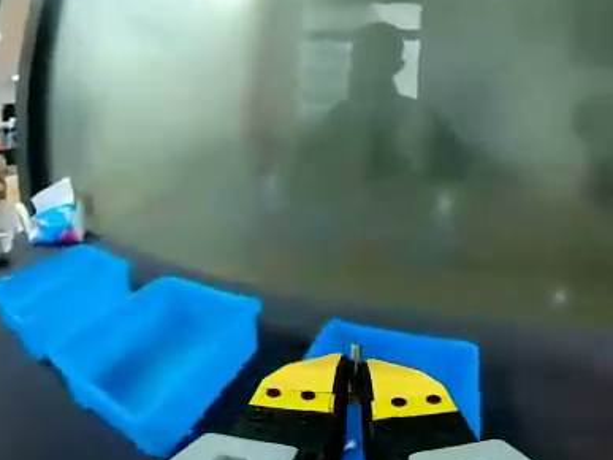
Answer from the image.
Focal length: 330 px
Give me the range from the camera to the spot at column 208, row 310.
Maybe 11.9 inches.
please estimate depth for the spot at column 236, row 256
Its depth is about 18.1 inches.
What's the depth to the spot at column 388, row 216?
Close to 14.1 inches.
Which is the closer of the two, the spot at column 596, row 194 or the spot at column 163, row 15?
Looks like the spot at column 596, row 194.
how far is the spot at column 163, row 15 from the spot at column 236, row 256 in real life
About 14.8 inches apart.
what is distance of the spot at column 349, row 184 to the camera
Looks like 14.4 inches.
